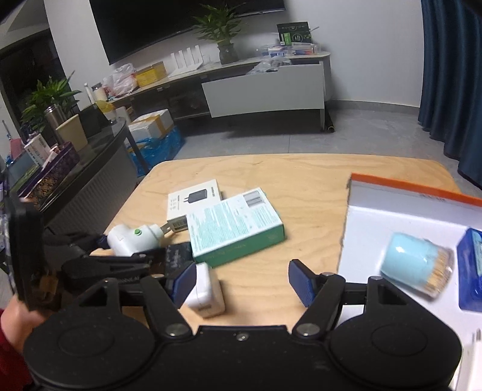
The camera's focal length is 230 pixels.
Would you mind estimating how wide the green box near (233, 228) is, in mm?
Just about 99 millimeters.
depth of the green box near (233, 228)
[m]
Approximately 0.241 meters.
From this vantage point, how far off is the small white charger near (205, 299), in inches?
The camera is 7.0 inches from the small white charger near (205, 299).
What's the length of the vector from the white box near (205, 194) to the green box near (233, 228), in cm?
They're about 8.3 centimeters apart.
